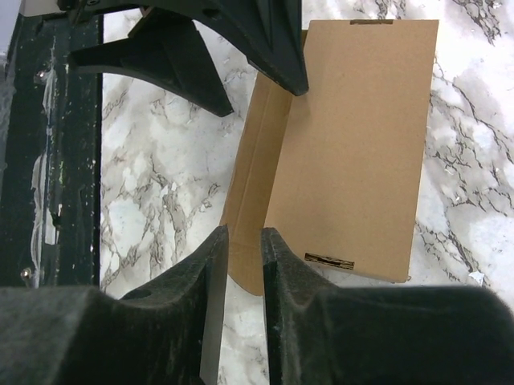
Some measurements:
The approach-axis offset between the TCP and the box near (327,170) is 64 mm.
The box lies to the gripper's right.
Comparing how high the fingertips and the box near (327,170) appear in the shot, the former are lower.
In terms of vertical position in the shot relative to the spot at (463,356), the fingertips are further up.
